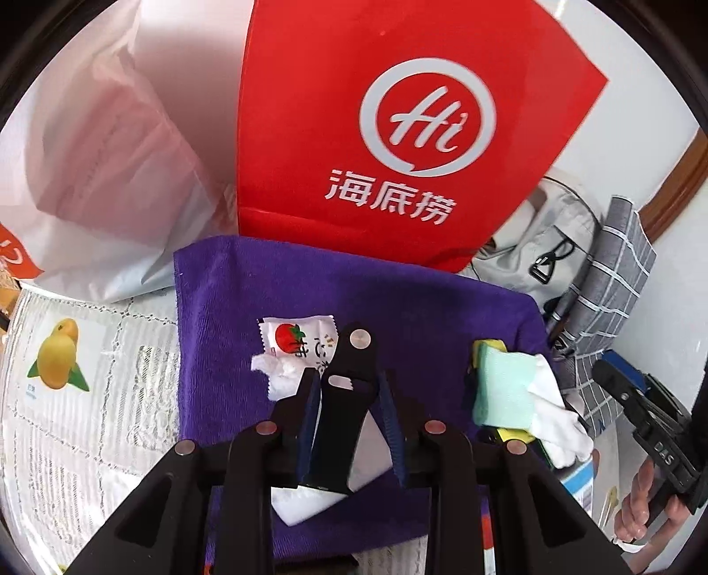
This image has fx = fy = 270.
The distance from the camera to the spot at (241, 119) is 0.125 m.
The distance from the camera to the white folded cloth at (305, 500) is 0.115 m.
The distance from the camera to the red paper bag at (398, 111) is 0.124 m.
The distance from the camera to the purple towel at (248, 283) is 0.184 m.
